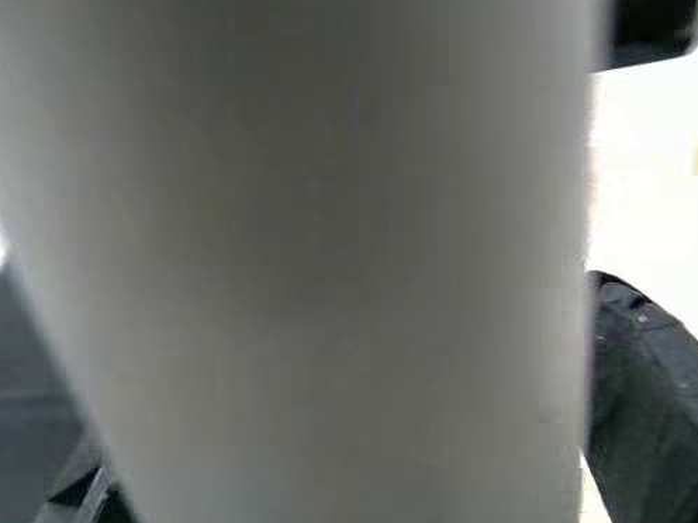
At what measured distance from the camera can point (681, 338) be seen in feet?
0.234

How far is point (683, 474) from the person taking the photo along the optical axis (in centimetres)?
6.3

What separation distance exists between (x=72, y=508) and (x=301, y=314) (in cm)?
3.9

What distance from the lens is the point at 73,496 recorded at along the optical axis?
0.217 ft

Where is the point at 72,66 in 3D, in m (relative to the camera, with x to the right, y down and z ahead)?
(-0.020, -0.014, 0.040)

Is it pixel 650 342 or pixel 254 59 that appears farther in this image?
pixel 650 342

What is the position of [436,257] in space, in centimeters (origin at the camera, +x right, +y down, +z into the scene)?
(0.7, 0.0, 4.5)

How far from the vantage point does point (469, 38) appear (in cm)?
3.8

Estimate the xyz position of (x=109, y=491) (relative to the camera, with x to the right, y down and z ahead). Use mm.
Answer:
(-27, 26, 65)

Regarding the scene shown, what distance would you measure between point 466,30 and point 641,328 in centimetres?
5.2

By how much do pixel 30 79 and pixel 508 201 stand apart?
0.037 m

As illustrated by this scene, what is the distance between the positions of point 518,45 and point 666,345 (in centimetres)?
4.8

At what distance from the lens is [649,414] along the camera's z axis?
0.069 metres

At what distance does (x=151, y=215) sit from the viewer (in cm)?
4.5

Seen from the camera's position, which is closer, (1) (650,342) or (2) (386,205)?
(2) (386,205)

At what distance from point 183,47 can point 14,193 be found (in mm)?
21

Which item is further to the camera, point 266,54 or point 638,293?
point 638,293

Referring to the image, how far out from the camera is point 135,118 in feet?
0.134

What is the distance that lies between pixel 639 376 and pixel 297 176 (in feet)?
0.174

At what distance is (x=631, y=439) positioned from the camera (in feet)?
0.239

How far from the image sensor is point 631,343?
2.82 inches
